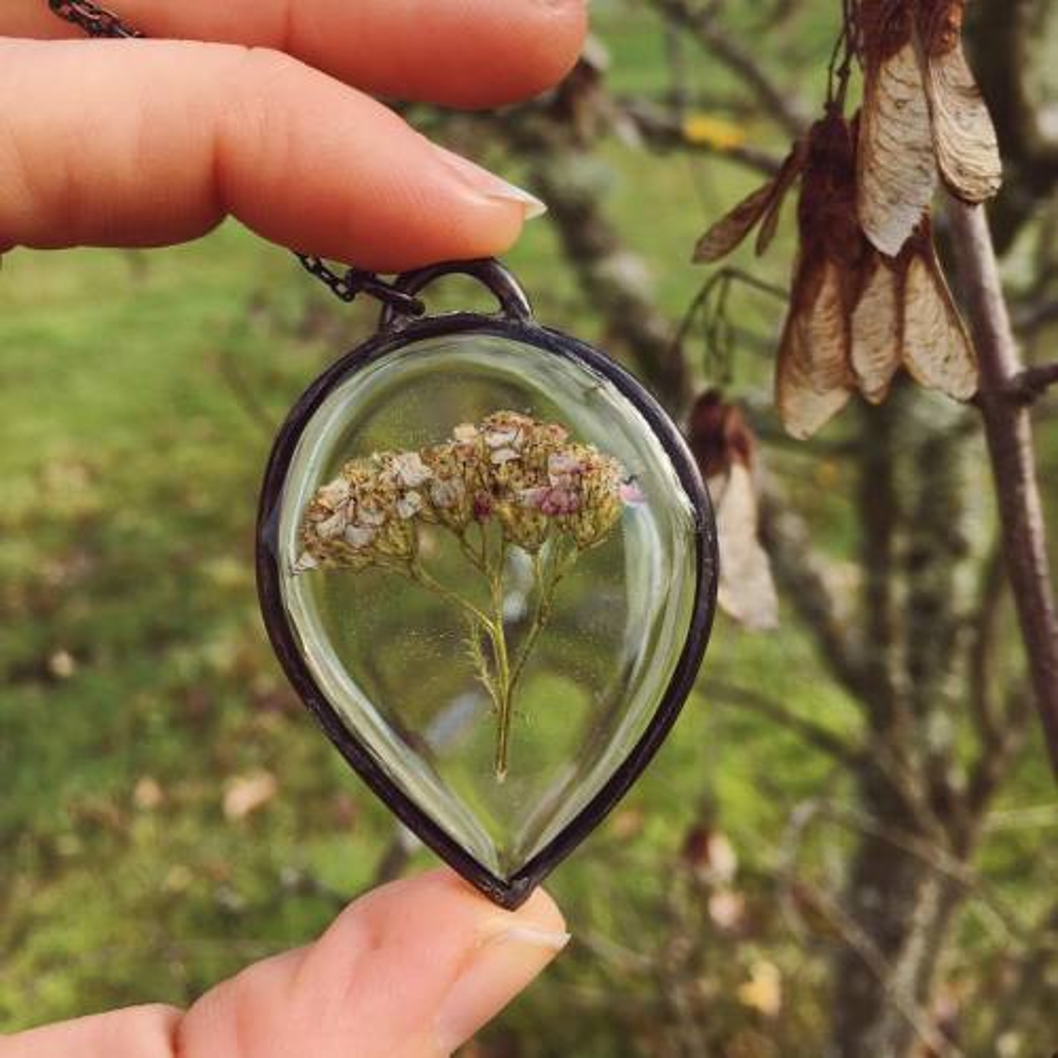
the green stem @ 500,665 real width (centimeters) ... 0.1
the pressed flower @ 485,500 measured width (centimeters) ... 2.8
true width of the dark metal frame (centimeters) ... 3.8
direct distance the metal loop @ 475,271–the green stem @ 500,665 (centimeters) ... 3.4
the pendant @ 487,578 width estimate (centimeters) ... 3.8
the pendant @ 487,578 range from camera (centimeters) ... 16.6
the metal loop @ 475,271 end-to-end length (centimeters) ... 1.1
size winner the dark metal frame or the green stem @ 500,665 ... dark metal frame
